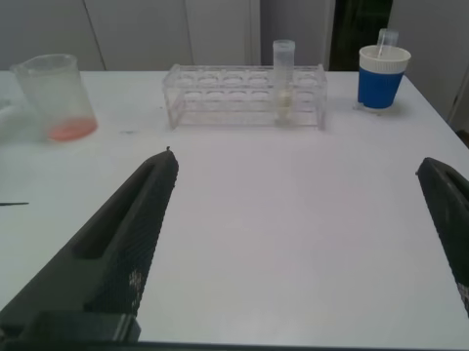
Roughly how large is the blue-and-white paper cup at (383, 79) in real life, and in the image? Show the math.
True size ~ 9.0 cm
Endpoints: (382, 108), (385, 50)
Size in pixels = sqrt((385 - 382)**2 + (108 - 50)**2) = 58 px
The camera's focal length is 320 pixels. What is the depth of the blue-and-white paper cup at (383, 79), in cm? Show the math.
Distance = focal length * true size / size in pixels = 320 * 9.0 / 58 = 49.7 cm
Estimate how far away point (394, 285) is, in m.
0.276
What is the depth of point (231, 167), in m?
0.410
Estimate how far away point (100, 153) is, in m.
0.436
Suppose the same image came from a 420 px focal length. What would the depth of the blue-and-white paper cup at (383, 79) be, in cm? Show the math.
Distance = focal length * true size / size in pixels = 420 * 9.0 / 58 = 65.2 cm
